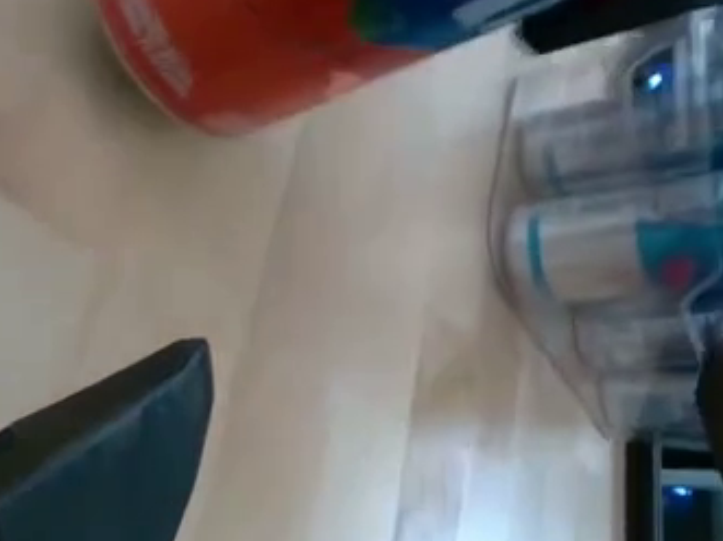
[request] How much further from the camera does the spot at pixel 505,234 appear to be than the spot at pixel 199,419?
A) 5.2 in
B) 10.7 in
[reply] B
[request] How far into the scene is the spot at pixel 285,140, counting from the camera?
A) 5.8 in
B) 9.6 in
C) 15.7 in
[reply] B
[request] Let me check the distance from the spot at pixel 627,1 to the spot at pixel 199,419.
A) 1.5 in
B) 5.3 in
C) 2.8 in
[reply] B
[request] Could you figure out which of the spot at pixel 420,297 and the spot at pixel 627,1 is farther away?
A) the spot at pixel 420,297
B) the spot at pixel 627,1
[reply] A
[request] Give me the range from the camera to the spot at pixel 525,347.
A) 8.1 in
B) 15.1 in
C) 4.3 in
[reply] B
[request] At what distance from the camera does the spot at pixel 20,326 appear?
A) 6.2 in
B) 9.5 in
[reply] A
[request] how far away is the spot at pixel 20,326 from the spot at pixel 505,234
A) 6.6 in
B) 4.2 in
C) 2.7 in
D) 10.4 in
[reply] D
[request] Not the pixel distance, the real one: how far is the spot at pixel 285,140 from the spot at pixel 420,297?
A) 2.0 in
B) 3.7 in
[reply] B
